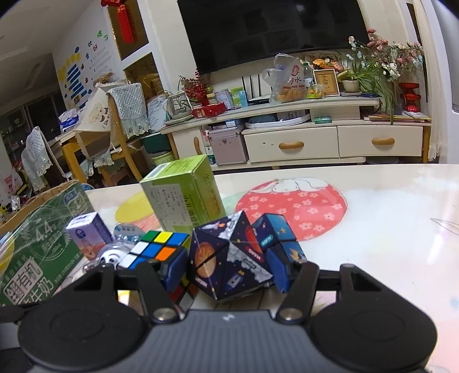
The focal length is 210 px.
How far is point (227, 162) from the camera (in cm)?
123.7
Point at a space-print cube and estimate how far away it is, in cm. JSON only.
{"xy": [228, 266], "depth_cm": 11.2}
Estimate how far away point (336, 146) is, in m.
0.951
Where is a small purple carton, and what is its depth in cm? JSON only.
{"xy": [86, 229], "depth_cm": 19.2}
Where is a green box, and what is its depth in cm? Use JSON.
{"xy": [180, 189], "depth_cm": 20.5}
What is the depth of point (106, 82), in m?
1.435
